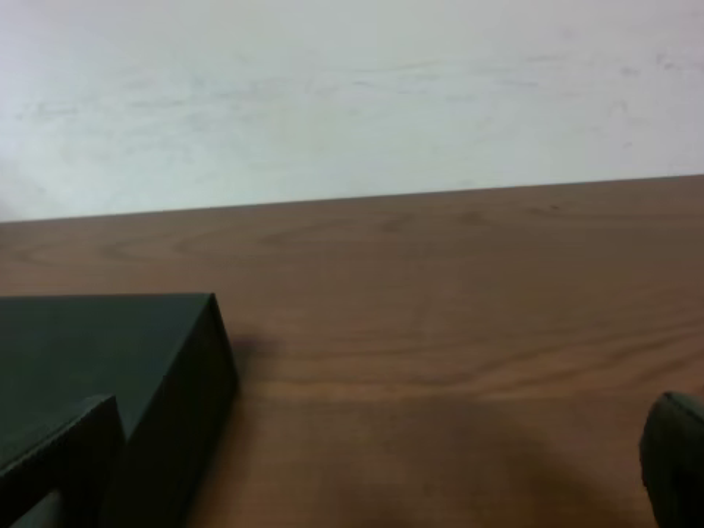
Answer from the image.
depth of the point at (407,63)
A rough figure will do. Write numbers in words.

Fifty-four centimetres

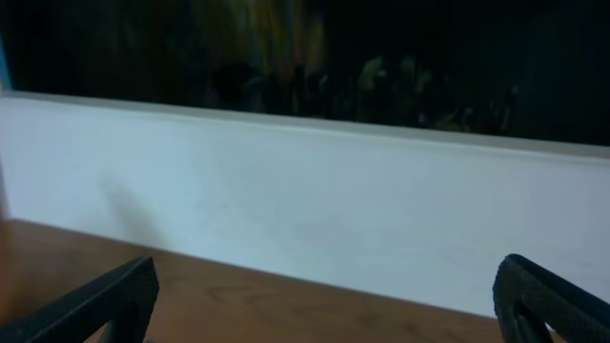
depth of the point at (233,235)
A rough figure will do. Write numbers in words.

Seventy-six centimetres

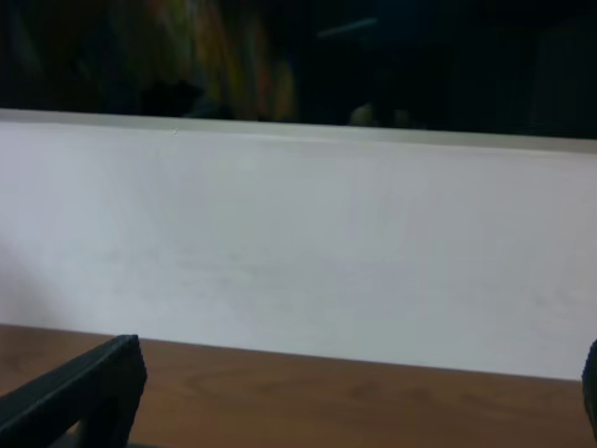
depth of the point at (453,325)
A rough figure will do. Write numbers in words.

Sixty-three centimetres

